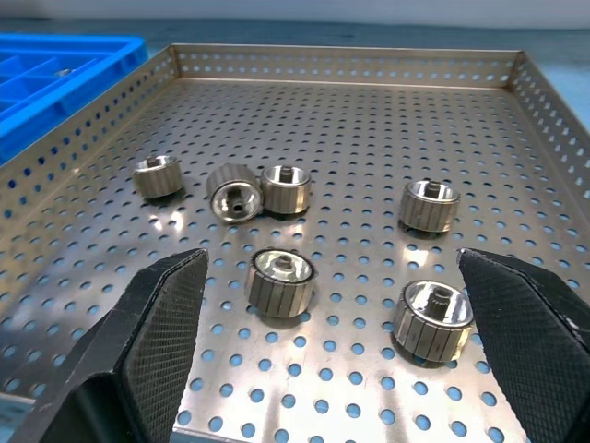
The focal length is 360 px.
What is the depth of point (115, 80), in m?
0.360
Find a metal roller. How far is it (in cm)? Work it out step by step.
Pixel: (433, 316)
Edges: (418, 356), (445, 284)
Size in pixels = √((445 − 418)² + (356 − 284)²) = 77 px
Actual size ≈ 3.7 cm
Depth = focal length × actual size / size in pixels = 360 × 3.7 / 77 = 17.3 cm
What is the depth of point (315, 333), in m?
0.187
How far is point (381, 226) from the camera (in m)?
0.246
